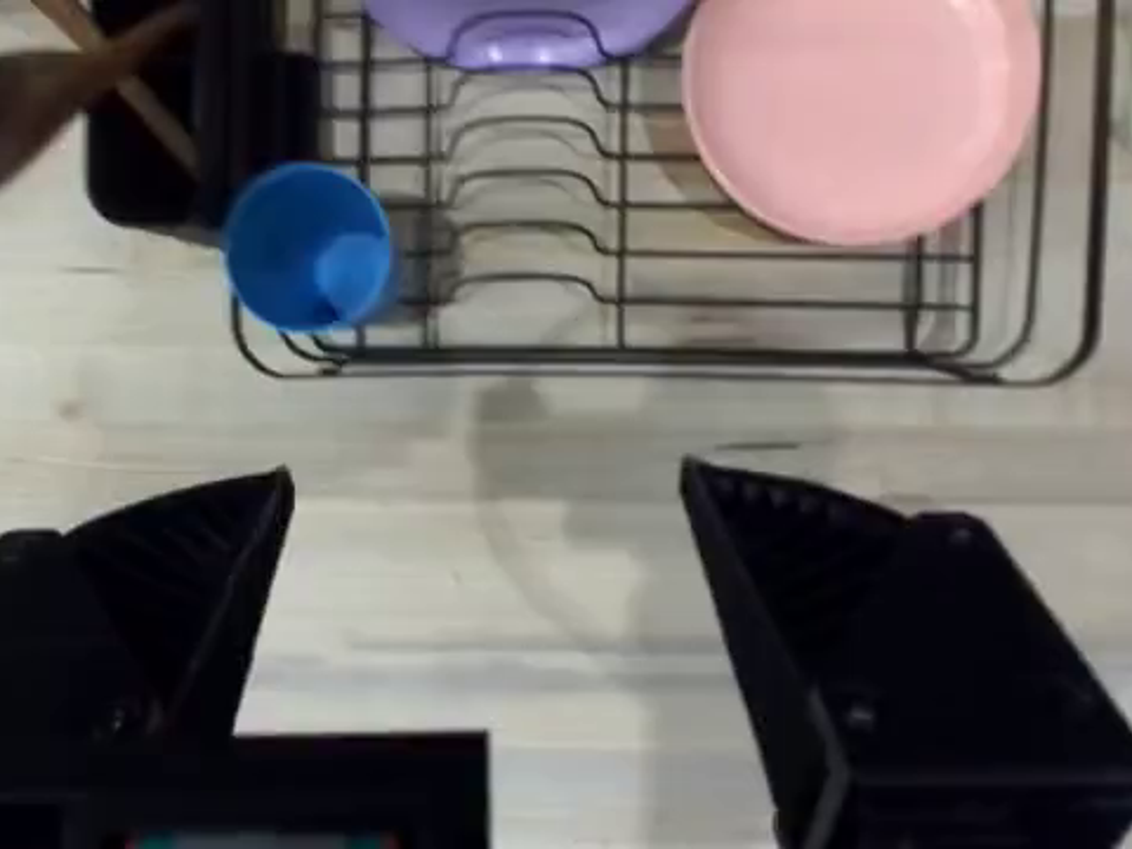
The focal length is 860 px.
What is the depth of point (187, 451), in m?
0.513
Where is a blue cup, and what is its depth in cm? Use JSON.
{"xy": [310, 255], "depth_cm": 46.9}
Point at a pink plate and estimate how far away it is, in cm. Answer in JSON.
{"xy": [859, 97], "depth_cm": 45.9}
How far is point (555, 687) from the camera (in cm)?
50.4
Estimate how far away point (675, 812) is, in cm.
50.3
